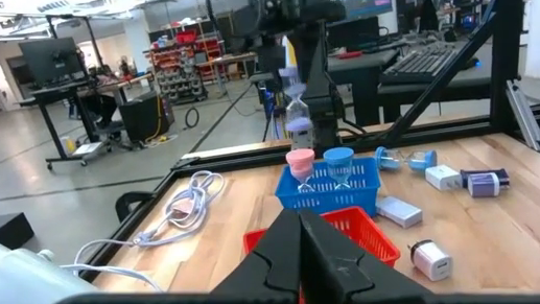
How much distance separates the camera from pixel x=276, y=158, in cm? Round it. 77 cm from the camera.
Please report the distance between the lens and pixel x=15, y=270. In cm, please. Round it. Roughly 28 cm from the viewpoint.
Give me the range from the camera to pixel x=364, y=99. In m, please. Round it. It's about 1.03 m away.
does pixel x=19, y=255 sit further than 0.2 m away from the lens Yes
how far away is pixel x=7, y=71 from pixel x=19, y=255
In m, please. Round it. About 6.05 m.
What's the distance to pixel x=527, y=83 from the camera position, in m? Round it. That's 3.48 m.
